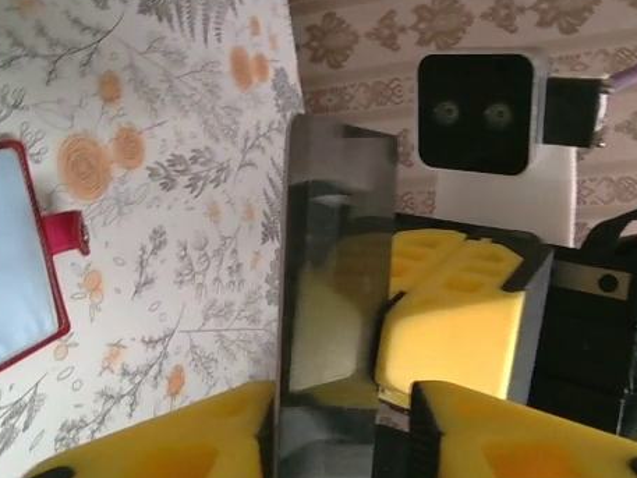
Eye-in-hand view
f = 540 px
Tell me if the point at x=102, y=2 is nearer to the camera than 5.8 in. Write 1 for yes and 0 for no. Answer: 0
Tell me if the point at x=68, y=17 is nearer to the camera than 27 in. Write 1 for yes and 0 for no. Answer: 1
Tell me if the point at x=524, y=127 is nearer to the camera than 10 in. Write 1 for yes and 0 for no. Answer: 1
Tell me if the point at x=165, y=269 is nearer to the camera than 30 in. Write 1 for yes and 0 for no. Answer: 1
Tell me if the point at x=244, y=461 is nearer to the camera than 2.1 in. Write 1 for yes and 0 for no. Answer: 0
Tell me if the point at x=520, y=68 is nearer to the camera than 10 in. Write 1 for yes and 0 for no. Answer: 1
